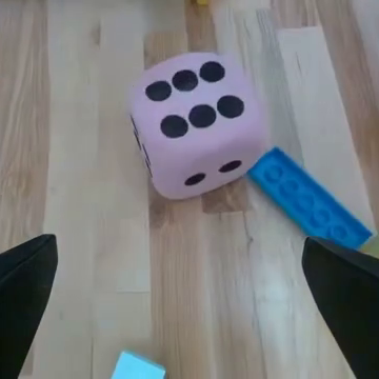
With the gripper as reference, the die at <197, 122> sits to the right.
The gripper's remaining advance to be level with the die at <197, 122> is 4.8 inches.
